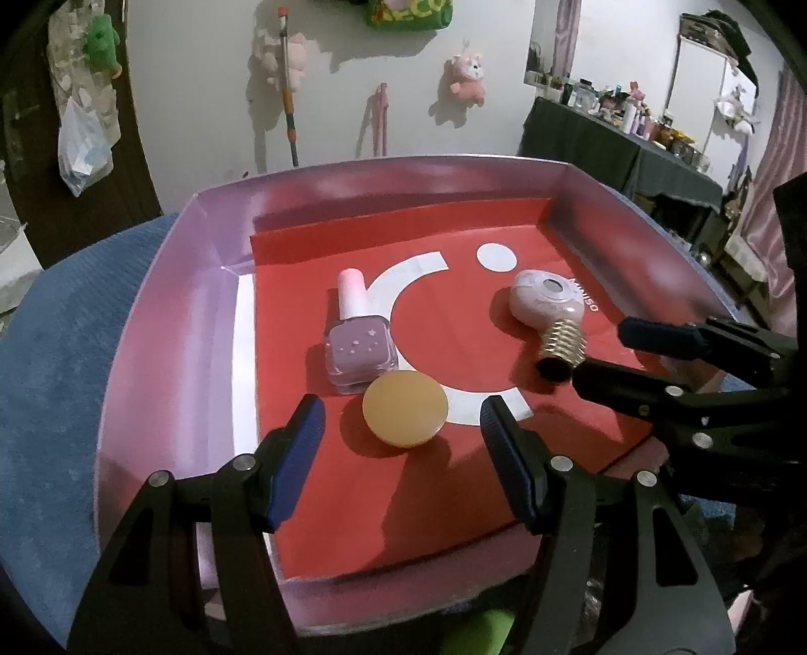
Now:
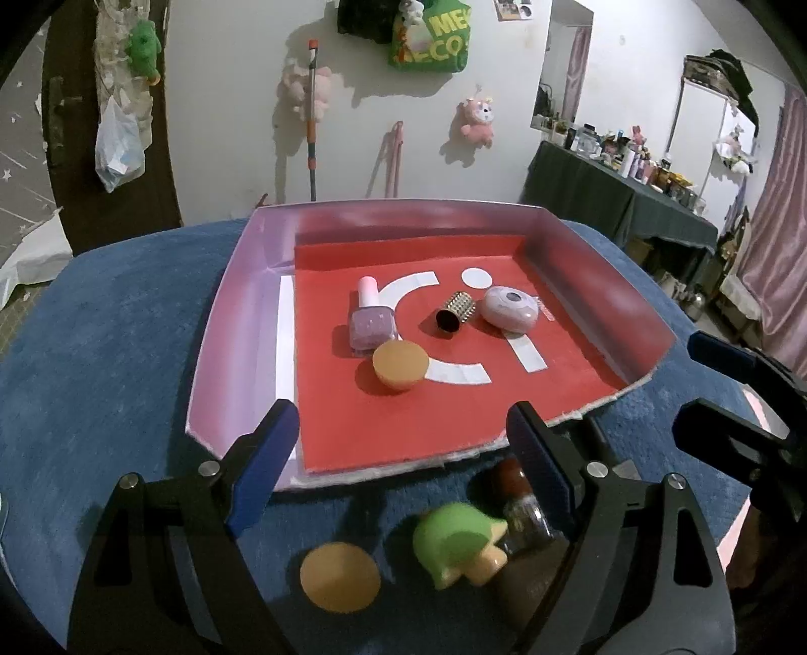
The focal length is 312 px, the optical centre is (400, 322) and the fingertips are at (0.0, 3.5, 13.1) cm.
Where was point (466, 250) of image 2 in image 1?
[478, 220]
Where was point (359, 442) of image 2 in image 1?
[353, 532]
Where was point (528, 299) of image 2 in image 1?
[570, 286]
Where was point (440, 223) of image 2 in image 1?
[442, 187]
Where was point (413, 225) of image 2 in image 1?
[408, 191]
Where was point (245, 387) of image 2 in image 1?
[195, 441]
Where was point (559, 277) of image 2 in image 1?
[592, 249]
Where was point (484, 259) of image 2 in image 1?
[503, 231]
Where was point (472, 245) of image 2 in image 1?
[486, 213]
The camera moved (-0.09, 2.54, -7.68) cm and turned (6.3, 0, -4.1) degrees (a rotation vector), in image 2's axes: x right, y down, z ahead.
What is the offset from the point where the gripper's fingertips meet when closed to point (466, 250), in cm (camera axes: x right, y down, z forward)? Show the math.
In image 1: (478, 220)
Lens distortion: too large to triangulate
Depth by eye ≈ 32.8 cm
Right of the camera ≈ 7.1 cm
Down from the camera ≈ -7.8 cm
From the fingertips = (right, down, depth) - fingertips = (7.1, -7.8, 32.8) - (0.0, 3.5, 13.1) = (7.1, -11.3, 19.7) cm
Between the fingers? no
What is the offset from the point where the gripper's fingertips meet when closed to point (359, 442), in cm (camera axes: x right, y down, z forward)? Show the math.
In image 1: (353, 532)
Lens distortion: too large to triangulate
Depth by eye ≈ 17.6 cm
Right of the camera ≈ -2.5 cm
Down from the camera ≈ 7.2 cm
From the fingertips = (right, down, depth) - fingertips = (-2.5, 7.2, 17.6) - (0.0, 3.5, 13.1) = (-2.5, 3.7, 4.5) cm
Between the fingers? no
